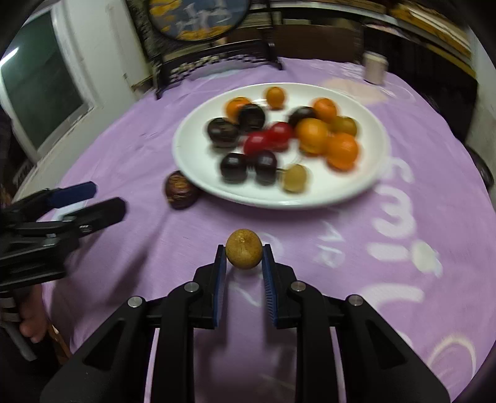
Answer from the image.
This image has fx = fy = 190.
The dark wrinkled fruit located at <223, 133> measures 4 cm across.
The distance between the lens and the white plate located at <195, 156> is 21 cm.
